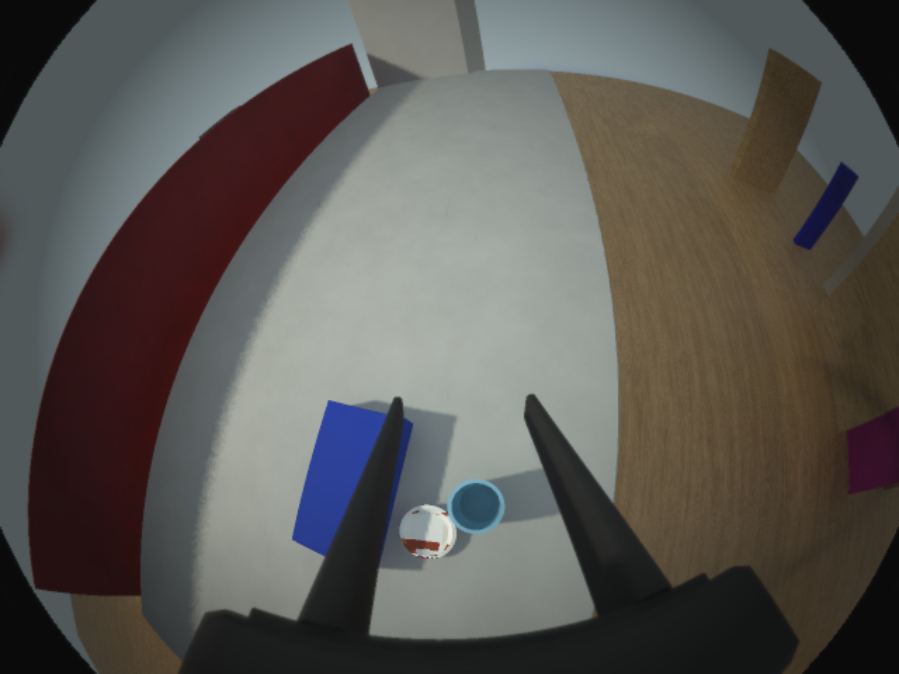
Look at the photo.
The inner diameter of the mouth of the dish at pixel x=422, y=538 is 5 centimetres.
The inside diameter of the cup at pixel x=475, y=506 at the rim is 4 centimetres.
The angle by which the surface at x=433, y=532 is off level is 0°.
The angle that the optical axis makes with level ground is 61°.
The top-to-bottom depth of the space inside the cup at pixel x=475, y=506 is 3 centimetres.
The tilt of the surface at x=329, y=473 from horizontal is 0°.
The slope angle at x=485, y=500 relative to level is 0°.
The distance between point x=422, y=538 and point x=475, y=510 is 6 centimetres.
